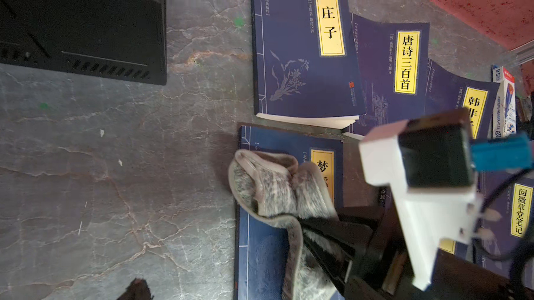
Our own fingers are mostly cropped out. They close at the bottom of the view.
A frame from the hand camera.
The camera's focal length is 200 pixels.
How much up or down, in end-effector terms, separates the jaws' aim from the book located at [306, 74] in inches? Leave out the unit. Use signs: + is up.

3.2

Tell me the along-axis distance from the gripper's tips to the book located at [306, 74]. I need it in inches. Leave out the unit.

8.1

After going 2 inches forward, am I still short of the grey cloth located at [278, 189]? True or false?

True.

